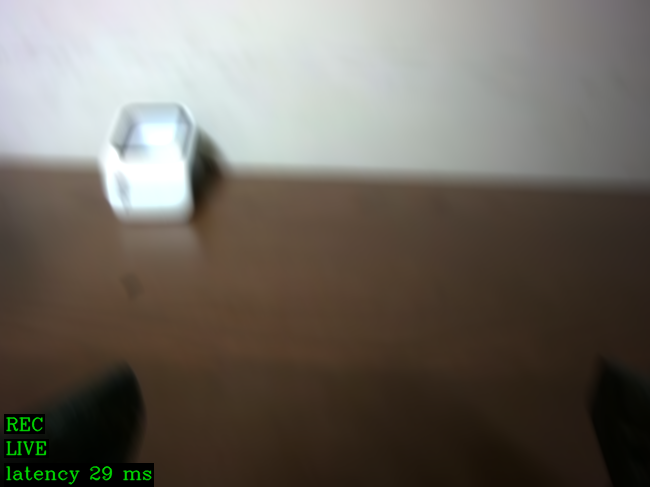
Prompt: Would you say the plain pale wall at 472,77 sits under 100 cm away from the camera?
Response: yes

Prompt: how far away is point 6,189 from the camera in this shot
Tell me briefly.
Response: Seen from the camera, point 6,189 lies at a depth of 56.6 cm.

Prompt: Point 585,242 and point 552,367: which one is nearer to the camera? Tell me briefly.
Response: The nearer to the camera, of point 585,242 and point 552,367, is point 552,367.

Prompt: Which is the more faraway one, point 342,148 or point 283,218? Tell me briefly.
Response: Of point 342,148 and point 283,218, the one farther from the camera is point 342,148.

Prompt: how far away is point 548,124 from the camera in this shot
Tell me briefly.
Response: Point 548,124 sits 55.1 cm from the camera.

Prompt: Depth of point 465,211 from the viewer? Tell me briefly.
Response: The depth of point 465,211 is 52.0 cm.

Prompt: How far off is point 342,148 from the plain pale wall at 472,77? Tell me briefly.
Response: distance from the plain pale wall at 472,77 to point 342,148 is roughly 18.4 cm

